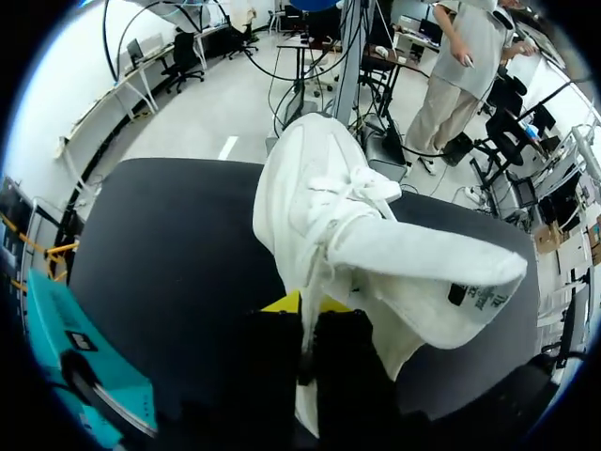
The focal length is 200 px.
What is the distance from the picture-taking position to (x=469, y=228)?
27.4cm

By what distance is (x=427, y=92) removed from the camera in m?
0.786

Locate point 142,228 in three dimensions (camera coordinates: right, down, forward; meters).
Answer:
(-0.294, 0.014, 0.268)

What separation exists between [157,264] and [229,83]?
8.668ft

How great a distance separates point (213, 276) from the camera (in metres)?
0.239

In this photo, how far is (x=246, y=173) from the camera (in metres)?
0.317

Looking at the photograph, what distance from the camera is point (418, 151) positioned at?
116.4 cm

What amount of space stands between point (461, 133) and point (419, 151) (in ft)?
1.983

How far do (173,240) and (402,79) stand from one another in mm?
3422

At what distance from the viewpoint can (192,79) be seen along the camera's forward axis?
220.4 cm

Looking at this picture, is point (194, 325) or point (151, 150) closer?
point (194, 325)

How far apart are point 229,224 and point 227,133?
4.936 feet

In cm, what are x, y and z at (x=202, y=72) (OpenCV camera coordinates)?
(-157.1, -227.3, 208.6)

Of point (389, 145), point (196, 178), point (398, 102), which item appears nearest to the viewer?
point (196, 178)

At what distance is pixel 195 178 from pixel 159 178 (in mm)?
102

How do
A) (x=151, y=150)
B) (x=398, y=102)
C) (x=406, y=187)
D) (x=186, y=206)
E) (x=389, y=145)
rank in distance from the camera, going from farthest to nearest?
(x=398, y=102), (x=151, y=150), (x=406, y=187), (x=389, y=145), (x=186, y=206)

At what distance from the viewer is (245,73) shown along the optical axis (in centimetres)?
211.2

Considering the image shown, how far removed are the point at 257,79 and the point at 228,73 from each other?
66.9 cm

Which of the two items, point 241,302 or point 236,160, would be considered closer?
point 241,302

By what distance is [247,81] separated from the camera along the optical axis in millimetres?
1966

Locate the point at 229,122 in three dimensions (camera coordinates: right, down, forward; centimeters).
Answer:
(-68.1, -89.2, 154.3)

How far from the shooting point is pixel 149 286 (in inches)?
8.89

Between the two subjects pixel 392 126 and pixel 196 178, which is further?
pixel 392 126
